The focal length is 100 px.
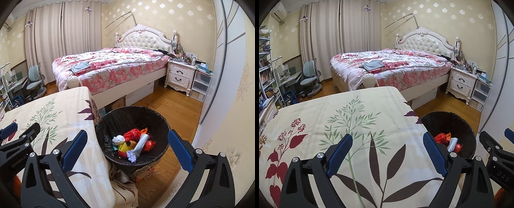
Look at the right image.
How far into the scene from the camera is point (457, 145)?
307mm

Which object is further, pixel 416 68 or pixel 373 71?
pixel 416 68

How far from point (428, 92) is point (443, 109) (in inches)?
13.96

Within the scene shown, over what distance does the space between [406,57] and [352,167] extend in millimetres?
1402

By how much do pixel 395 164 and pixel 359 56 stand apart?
187.3cm

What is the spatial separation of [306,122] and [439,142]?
0.531m

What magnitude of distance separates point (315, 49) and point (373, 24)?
192.3 centimetres

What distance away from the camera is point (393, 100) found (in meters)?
0.383

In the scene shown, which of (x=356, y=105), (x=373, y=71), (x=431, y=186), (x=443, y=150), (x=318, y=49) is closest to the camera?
(x=443, y=150)

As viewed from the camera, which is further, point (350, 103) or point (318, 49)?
point (318, 49)

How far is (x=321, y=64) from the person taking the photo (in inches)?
85.04

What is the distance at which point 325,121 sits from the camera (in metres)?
0.278

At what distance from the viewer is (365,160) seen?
0.599ft

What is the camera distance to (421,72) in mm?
993

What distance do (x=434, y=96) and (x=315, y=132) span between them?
5.553 feet

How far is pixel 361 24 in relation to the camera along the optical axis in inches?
88.63

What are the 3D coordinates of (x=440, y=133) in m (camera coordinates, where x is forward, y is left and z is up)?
(0.408, -0.252, -0.135)

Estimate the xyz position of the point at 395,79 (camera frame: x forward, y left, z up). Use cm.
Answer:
(81.4, -7.3, 19.9)

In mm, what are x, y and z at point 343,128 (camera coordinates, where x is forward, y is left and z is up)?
(256, 119, -69)

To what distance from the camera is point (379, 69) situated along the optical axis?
0.753 meters

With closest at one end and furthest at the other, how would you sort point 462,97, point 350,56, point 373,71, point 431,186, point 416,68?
point 431,186
point 373,71
point 416,68
point 462,97
point 350,56

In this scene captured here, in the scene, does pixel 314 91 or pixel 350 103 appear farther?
pixel 314 91

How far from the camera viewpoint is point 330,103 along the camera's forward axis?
1.213 feet
